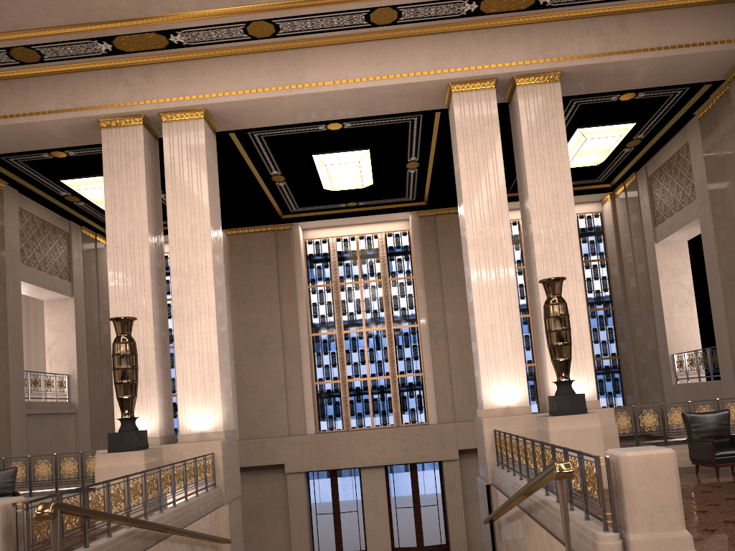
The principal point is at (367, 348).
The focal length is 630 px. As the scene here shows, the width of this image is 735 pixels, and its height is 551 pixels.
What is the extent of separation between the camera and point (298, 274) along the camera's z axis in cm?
1697

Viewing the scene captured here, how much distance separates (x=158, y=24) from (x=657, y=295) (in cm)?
1171

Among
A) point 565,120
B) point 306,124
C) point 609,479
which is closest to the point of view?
point 609,479

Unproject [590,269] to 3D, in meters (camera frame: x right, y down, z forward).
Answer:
(6.06, -2.14, 17.20)

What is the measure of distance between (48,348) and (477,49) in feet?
38.1

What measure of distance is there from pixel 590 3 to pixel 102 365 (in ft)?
43.9

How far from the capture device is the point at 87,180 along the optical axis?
13110 mm

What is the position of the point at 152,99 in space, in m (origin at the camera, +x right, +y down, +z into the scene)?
(-3.48, -4.03, 10.24)

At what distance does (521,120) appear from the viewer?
33.1ft

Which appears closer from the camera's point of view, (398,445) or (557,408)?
(557,408)

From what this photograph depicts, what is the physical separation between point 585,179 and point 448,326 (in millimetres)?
5035

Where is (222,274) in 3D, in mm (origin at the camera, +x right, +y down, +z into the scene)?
(-2445, -1246, 10692)

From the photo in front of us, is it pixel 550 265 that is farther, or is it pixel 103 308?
pixel 103 308

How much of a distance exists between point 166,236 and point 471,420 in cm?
956

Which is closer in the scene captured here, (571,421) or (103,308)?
(571,421)

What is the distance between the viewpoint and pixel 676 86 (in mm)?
10967

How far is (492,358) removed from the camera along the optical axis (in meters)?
9.79

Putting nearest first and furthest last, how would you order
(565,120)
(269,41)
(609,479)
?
(609,479), (269,41), (565,120)

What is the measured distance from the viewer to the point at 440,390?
54.1 ft

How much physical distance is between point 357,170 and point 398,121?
76.2 inches

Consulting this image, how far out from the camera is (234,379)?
1680 centimetres

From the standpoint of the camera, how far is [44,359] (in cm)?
1772

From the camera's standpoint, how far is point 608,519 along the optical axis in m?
6.15
